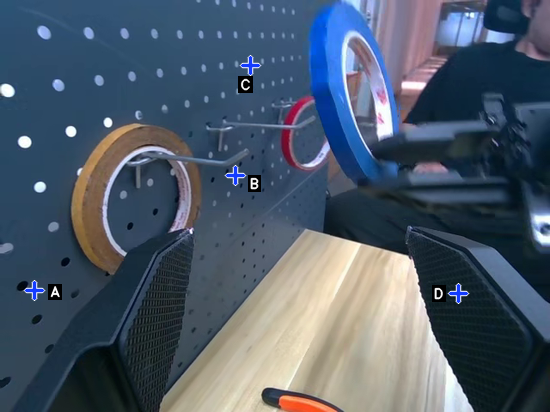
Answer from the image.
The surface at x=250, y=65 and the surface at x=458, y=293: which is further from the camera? surface at x=250, y=65
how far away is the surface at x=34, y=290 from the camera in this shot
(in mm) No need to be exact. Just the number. 184
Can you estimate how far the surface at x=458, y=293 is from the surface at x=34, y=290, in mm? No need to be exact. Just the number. 206
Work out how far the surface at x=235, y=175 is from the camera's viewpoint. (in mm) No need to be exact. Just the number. 343
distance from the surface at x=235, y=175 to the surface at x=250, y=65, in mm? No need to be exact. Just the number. 107
